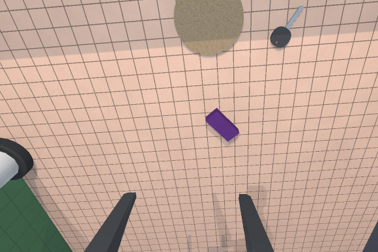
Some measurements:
[INFO] required lateral move for the coaster @ (209,15): right
[INFO] claw alignment to the key @ (284,31) (cm): 12.3 to the right, then 7.5 up
[INFO] remaining stroke from the fingertips to the key @ (284,31) (cm): 22.3
[INFO] forward distance from the gripper tips along the gripper's pointing direction to the coaster @ (209,15) (cm): 22.2
[INFO] wrist cam up-down from the gripper axis to the coaster @ (209,15) (cm): 9.5 up
[INFO] measured fingertip distance to the block @ (221,124) (cm): 22.9
